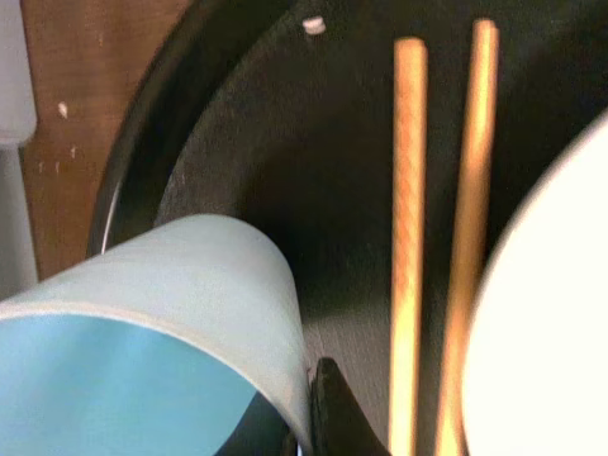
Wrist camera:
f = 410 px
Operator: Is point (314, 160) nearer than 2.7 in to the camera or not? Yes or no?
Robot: No
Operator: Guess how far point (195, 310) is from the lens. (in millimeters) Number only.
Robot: 74
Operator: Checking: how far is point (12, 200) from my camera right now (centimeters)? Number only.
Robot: 20.8
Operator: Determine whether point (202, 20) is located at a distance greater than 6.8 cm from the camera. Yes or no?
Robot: Yes
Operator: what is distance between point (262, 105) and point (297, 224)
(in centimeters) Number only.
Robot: 4.4
